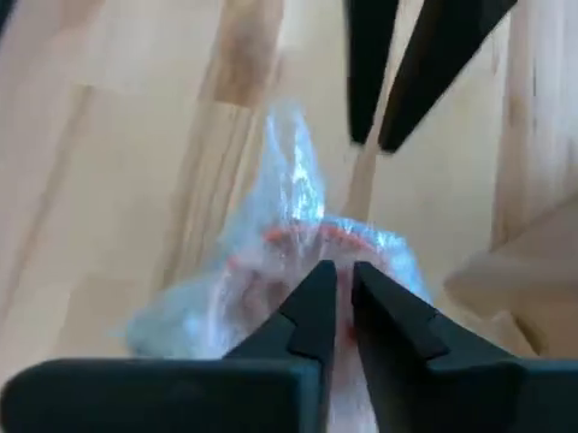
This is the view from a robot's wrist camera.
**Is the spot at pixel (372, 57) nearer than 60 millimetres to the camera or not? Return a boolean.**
false

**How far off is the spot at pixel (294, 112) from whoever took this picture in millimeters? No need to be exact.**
265

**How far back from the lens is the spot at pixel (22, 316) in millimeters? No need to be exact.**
256

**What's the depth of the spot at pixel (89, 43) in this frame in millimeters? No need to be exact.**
274

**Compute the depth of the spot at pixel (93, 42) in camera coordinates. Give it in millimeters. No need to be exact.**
274

